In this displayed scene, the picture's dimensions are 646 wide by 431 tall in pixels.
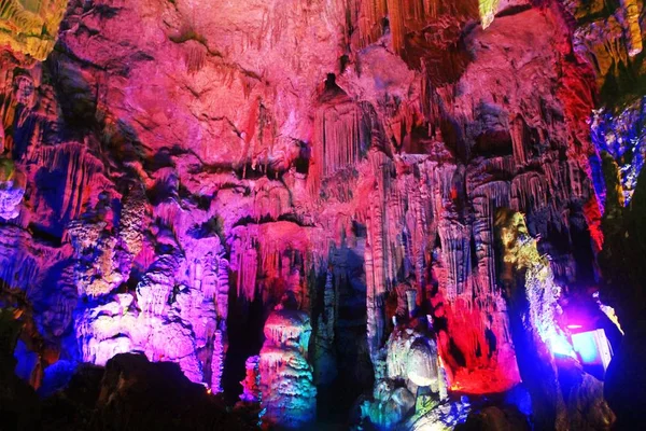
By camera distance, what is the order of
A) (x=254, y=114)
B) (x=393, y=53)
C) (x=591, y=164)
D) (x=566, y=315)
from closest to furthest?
(x=591, y=164)
(x=566, y=315)
(x=393, y=53)
(x=254, y=114)

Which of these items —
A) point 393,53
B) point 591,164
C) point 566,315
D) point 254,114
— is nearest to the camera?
point 591,164

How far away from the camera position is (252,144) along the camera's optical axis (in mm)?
13727

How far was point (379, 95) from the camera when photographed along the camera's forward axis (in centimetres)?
1204

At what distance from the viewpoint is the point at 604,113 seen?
612 cm

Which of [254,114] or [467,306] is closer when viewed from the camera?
[467,306]

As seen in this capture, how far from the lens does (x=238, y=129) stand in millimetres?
13594

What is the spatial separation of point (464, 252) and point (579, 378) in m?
3.41

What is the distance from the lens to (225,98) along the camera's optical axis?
42.5ft

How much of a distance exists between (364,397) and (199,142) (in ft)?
26.0

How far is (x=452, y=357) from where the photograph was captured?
10383mm

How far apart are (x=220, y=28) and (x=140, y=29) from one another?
1.75 metres

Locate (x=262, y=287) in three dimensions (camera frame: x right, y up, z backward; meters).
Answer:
(-1.72, -2.03, -14.42)

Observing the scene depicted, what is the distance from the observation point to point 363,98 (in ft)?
40.0

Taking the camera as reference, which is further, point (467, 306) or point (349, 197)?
point (349, 197)

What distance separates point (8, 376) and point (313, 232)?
9660 millimetres

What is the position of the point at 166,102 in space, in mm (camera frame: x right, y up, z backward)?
(-3931, 2823, -12773)

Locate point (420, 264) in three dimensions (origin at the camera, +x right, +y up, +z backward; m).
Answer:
(2.23, -1.12, -11.67)

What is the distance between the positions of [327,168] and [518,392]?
673 cm

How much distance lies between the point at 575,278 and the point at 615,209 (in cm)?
440

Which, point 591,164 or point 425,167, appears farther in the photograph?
point 425,167

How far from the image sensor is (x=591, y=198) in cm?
966

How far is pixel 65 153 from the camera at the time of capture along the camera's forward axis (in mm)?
11086
